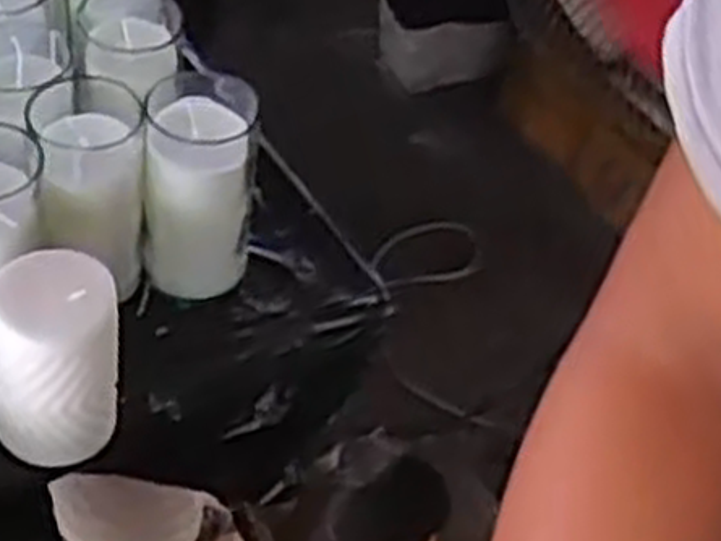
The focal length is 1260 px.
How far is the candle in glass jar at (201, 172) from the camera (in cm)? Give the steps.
Opposite edges: (198, 71), (198, 302)
True size ~ 14.0 cm
Size in pixels = 302 - 71 = 231 px
Depth = focal length * true size / size in pixels = 1260 * 14.0 / 231 = 76.4 cm
